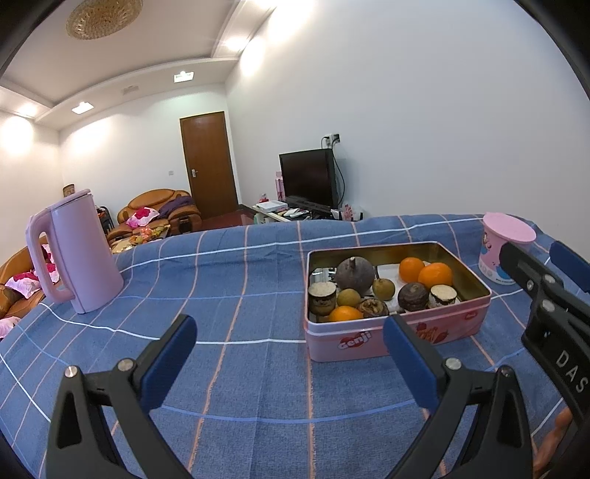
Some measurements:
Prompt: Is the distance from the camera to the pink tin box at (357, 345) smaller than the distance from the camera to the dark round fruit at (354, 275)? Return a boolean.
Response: True

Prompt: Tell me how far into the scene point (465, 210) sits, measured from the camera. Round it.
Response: Somewhere near 0.83m.

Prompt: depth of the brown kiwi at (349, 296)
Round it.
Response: Close to 0.25m.

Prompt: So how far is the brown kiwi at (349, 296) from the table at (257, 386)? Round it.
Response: I get 0.14m.

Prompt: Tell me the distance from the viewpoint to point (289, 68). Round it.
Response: Depth: 1.68m.

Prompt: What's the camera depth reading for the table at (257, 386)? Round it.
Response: Estimated at 0.17m.

